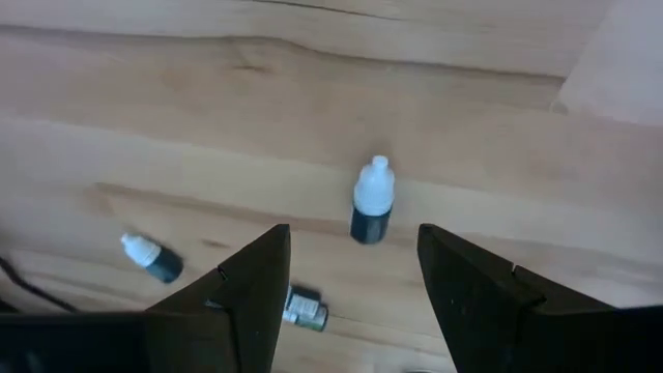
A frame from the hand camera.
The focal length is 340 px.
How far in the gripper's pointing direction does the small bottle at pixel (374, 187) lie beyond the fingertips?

3.6 centimeters along the approach axis.

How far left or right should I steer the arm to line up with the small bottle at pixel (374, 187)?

I'd say 0.8 centimeters to the right.

